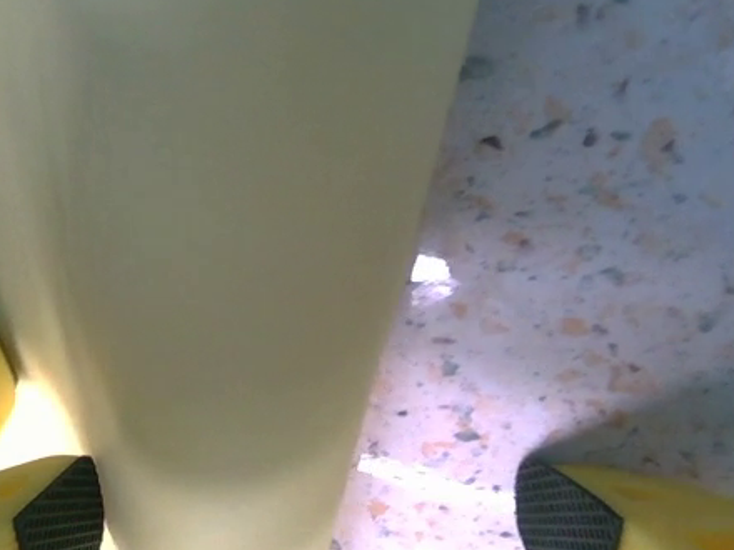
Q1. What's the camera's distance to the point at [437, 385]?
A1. The camera is 90 millimetres from the point at [437, 385].

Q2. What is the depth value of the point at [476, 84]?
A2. Around 68 millimetres.

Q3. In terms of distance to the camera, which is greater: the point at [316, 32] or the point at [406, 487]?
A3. Looks like the point at [406, 487].

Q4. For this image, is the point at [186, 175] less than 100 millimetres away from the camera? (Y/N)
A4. Y

